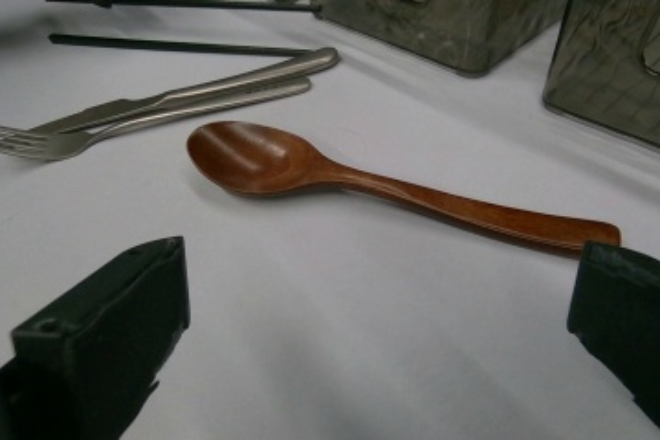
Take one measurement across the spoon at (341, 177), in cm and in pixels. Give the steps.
Real size ≈ 17.6 cm
Opposite edges: (188, 147), (618, 233)
Apparent size = √((618 - 188)² + (233 - 147)²) = 439 px
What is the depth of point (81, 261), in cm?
17.2
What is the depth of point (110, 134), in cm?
23.0
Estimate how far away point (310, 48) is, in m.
0.259
